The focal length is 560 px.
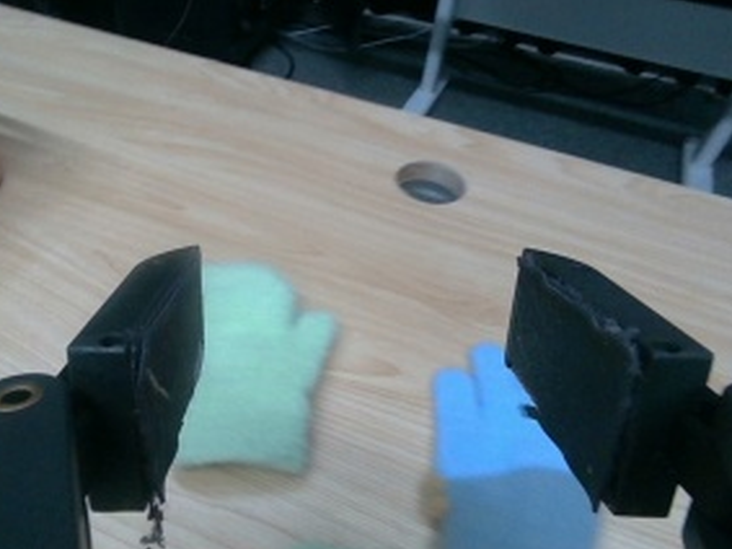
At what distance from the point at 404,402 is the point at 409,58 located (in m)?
1.748

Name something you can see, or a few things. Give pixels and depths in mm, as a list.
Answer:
- green mitten [254, 363]: 258 mm
- blue mitten [497, 470]: 252 mm

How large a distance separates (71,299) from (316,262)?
0.463 ft

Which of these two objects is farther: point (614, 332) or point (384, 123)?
point (384, 123)

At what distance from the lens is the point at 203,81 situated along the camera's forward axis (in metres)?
0.471

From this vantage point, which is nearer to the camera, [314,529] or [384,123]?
[314,529]

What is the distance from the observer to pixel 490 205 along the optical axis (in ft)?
1.307

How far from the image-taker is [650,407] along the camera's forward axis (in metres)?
0.072

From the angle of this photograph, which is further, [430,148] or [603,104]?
[603,104]

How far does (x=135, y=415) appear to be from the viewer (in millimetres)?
65

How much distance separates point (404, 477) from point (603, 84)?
75.19 inches

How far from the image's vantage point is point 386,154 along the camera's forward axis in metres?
0.427

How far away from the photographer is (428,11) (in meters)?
1.863

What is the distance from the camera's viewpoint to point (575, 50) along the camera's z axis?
1.926 metres

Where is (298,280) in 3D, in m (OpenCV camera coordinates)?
(-0.040, 0.004, 0.327)

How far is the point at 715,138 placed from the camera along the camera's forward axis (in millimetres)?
1503

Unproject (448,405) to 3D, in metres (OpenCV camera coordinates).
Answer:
(0.039, 0.062, 0.277)

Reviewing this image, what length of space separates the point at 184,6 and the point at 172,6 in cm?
3.6
